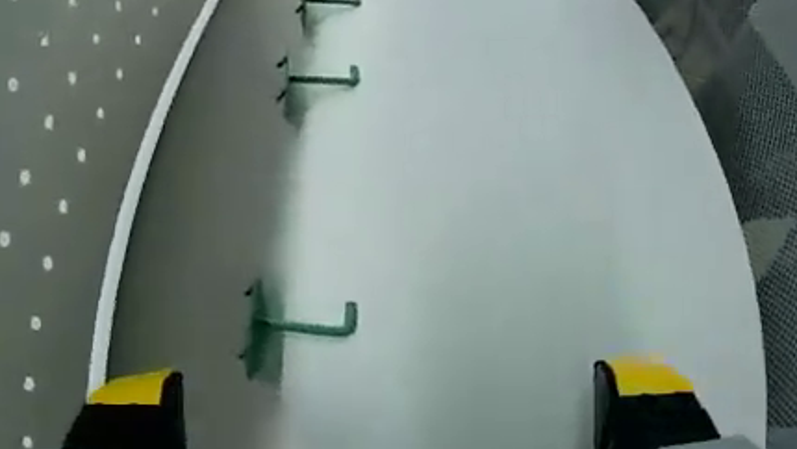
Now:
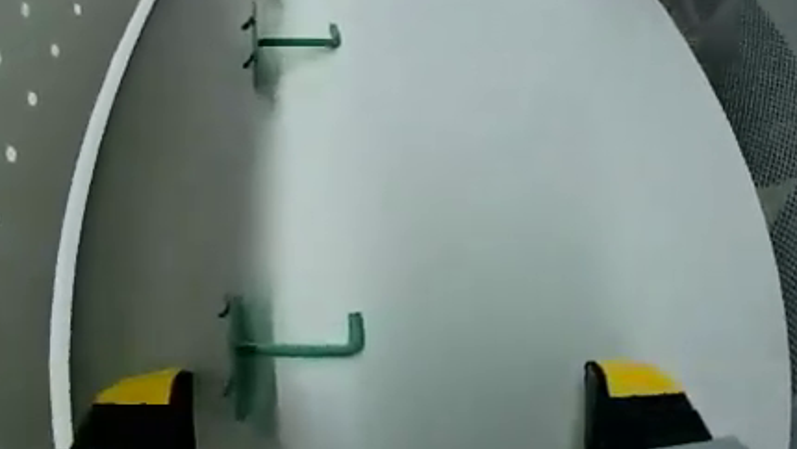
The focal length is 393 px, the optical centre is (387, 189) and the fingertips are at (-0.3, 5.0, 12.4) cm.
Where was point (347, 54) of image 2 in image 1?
[365, 91]
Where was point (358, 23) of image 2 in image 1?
[381, 59]
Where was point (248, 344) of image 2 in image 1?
[264, 319]
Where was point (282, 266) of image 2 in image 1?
[298, 259]
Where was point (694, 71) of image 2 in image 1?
[688, 105]
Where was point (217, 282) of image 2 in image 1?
[244, 269]
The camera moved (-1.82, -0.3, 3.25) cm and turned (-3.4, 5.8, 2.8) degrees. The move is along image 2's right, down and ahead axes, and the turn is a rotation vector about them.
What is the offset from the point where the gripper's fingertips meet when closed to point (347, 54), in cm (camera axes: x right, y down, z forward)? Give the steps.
Match in image 1: (365, 91)
Lens distortion: small
Without the rotation = (365, 91) rotated by (3.4, -5.8, -2.8) degrees = (319, 67)
Disparity in x = 319 − 347 = -28 px
Pixels from centre = 319 − 387 = -68 px
Depth = (focal length × move right − pixels from centre × move ahead) / disparity = (393 × (-1.82) − (-68) × 3.25) / (-28) = (-715.26 − (-221)) / (-28) = -494.26 / (-28) = 17.7 cm
Right of the camera ≈ -1.9 cm
Down from the camera ≈ -6.3 cm
Offset = (right, down, depth) − fingertips = (-1.9, -6.3, 17.7) − (-0.3, 5.0, 12.4) = (-1.6, -11.3, 5.3) cm
Would closing now pinch that exact spot? no
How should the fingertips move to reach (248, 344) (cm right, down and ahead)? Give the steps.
Match in image 1: (264, 319)
Lens distortion: too large to triangulate
Depth by eye ≈ 11.9 cm
Right of the camera ≈ -4.7 cm
Down from the camera ≈ 5.2 cm
Offset = (right, down, depth) − fingertips = (-4.7, 5.2, 11.9) − (-0.3, 5.0, 12.4) = (-4.4, 0.2, -0.5) cm
Would closing now pinch that exact spot? maybe
